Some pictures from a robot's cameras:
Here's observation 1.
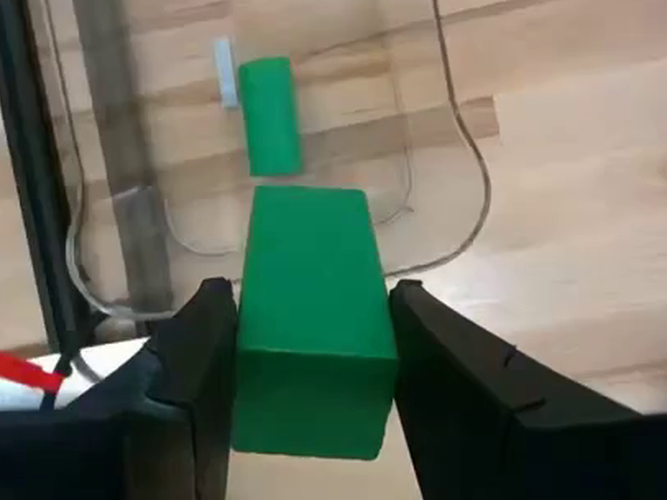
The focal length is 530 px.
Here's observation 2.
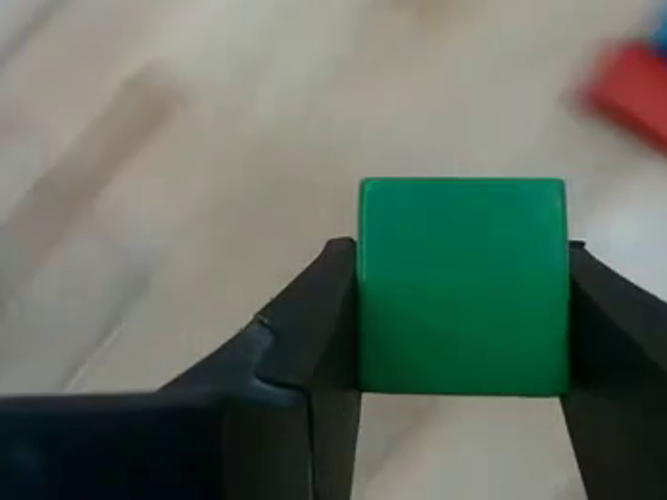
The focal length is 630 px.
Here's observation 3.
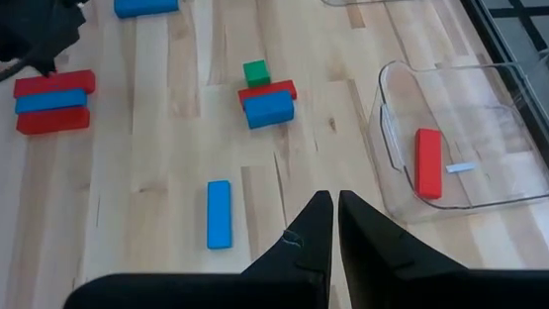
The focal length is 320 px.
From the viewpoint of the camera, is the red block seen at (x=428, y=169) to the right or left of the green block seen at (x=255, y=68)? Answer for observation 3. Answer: right
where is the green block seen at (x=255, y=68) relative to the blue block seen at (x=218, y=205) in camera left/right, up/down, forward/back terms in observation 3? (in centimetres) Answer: right: 3.1, up: 17.1, forward: 6.6
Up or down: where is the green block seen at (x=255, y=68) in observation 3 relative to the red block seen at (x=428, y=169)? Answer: up
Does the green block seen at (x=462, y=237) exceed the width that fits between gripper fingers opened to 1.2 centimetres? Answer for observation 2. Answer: yes
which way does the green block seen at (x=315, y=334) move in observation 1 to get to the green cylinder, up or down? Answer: up
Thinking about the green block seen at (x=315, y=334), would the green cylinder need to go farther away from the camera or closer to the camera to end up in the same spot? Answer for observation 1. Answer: closer
